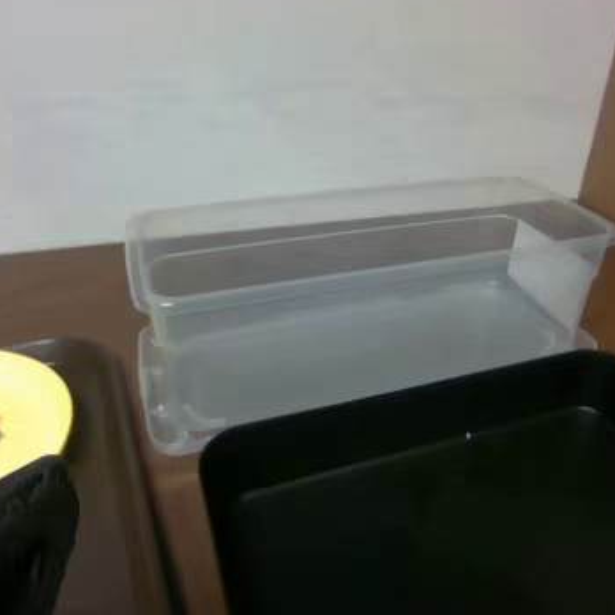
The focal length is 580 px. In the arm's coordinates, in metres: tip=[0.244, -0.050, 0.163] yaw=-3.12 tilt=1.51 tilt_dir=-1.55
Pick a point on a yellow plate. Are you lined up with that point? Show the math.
Yellow plate: at (16, 391)
Where the gripper would land if it went straight down: below the image
Error right in the image: about -0.214 m
Error up in the image: about 0.226 m
Image right, in the arm's axes = (cos(yaw), sin(yaw)) = (cos(-3.12), sin(-3.12)) = (-1.000, -0.022)
Image up, in the arm's axes = (-sin(yaw), cos(yaw)) = (0.022, -1.000)
Move = error right * image right + error up * image up = -0.214 * (-1.000, -0.022) + 0.226 * (0.022, -1.000) = (0.219, -0.221) m
Target = tip + move = (0.244, -0.050) + (0.219, -0.221) = (0.463, -0.271) m
Distance to move = sqrt(0.219^2 + (-0.221)^2) = 0.311 m
Lined up (within 0.02 m)? 0.311 >= 0.02, so no
